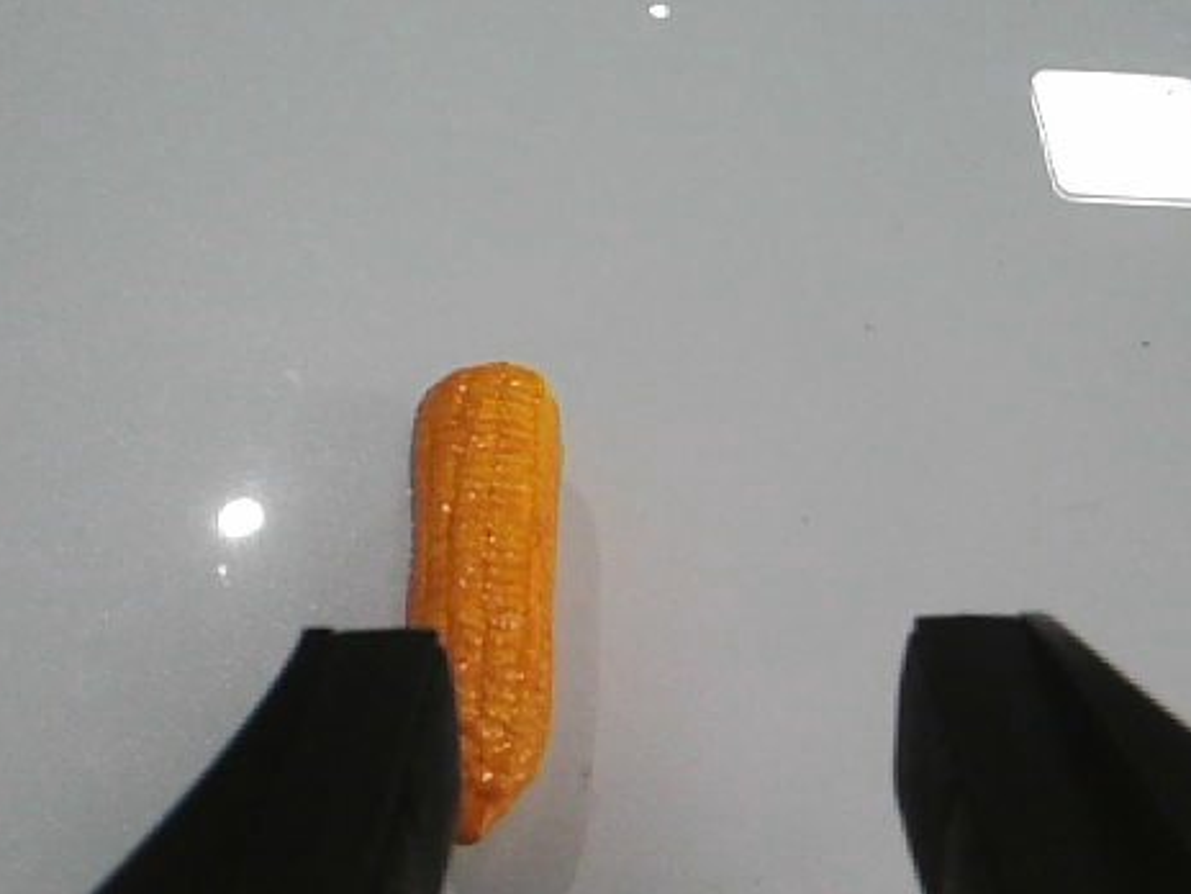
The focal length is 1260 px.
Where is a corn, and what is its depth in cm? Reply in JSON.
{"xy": [488, 427], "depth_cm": 35.6}
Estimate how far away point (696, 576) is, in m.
0.380
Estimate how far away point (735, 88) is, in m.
0.518
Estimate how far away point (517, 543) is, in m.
0.339
